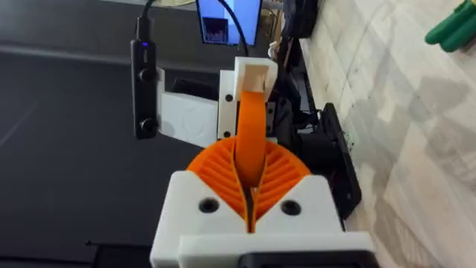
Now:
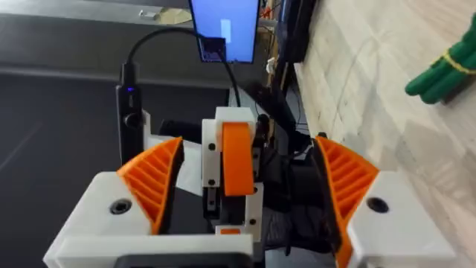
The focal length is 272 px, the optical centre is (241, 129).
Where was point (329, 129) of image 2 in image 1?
[337, 98]
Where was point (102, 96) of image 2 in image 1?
[100, 77]
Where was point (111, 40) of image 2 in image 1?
[110, 20]
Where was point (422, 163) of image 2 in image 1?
[437, 114]
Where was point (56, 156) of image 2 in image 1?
[54, 136]
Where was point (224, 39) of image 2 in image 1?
[226, 21]
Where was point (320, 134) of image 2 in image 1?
[327, 104]
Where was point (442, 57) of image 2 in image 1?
[465, 1]
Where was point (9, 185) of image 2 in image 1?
[7, 163]
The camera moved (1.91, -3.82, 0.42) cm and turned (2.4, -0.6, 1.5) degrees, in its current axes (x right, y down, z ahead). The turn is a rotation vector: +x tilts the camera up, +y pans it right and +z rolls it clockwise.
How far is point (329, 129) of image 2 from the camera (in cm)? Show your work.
Same point in image 1: (337, 98)
Lens distortion: small
Corrected for the turn = (337, 98) rotated by (-2.4, 0.6, -1.5) degrees = (339, 107)
Shift in y = 107 - 129 = -22 px
Pixels from centre = 107 - 129 = -22 px
Depth = (focal length × move down - pixels from centre × move ahead) / shift = (272 × (-3.82) - (-22) × 0.42) / (-22) = (-1039.04 - (-9.24)) / (-22) = -1029.8 / (-22) = 46.8 cm
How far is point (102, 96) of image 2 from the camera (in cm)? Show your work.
Same point in image 1: (100, 77)
Lens distortion: small
Corrected for the turn = (100, 77) rotated by (-2.4, 0.6, -1.5) degrees = (103, 93)
Shift in y = 93 - 96 = -3 px, too small to triangulate
Depth by eye ≈ 341.9 cm
